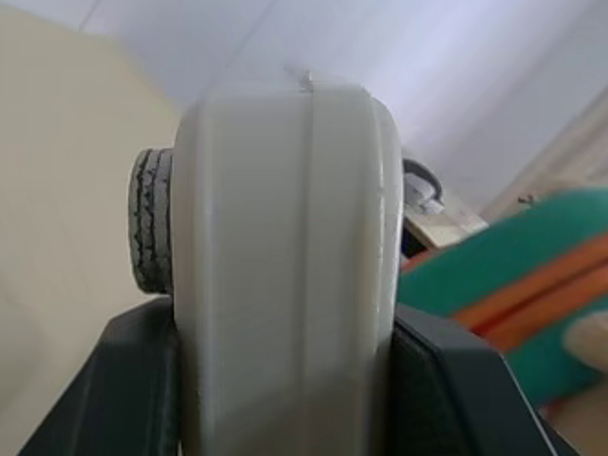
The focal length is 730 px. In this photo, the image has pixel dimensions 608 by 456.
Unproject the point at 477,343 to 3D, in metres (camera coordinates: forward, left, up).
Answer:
(0.081, -0.019, -0.013)

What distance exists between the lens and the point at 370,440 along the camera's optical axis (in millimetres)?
85

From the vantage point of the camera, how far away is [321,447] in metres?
0.09

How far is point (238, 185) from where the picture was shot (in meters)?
0.08

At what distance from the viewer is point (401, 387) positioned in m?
0.08

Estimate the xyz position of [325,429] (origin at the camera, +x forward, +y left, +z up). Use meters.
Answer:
(0.084, -0.002, -0.024)

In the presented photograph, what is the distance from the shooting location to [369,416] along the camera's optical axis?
0.08m

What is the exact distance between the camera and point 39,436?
66 millimetres

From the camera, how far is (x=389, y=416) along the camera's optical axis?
3.40 inches

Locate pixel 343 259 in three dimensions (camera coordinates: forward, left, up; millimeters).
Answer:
(82, -4, -4)

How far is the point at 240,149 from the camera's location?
82 millimetres

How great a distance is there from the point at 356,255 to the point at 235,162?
17 mm

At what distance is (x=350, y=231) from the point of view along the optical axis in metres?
0.08
